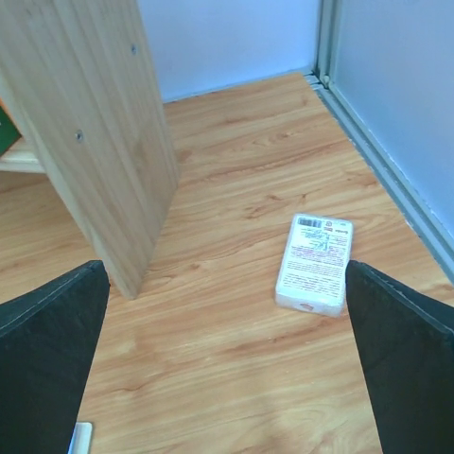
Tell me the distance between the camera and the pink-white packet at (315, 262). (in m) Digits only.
0.437
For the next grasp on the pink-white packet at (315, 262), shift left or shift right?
right
